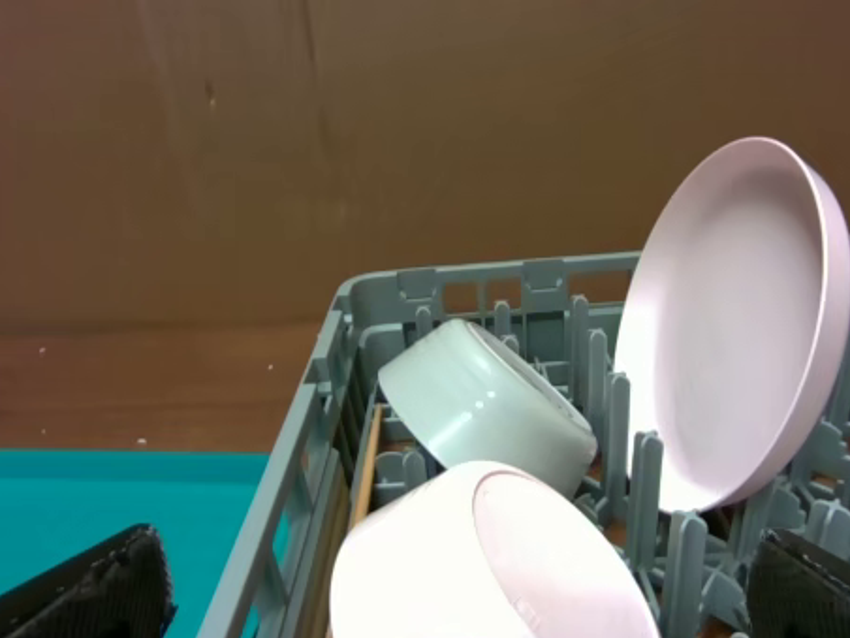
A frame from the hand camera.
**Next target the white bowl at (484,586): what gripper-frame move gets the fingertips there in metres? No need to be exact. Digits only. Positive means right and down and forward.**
(0.01, 0.06, 0.05)

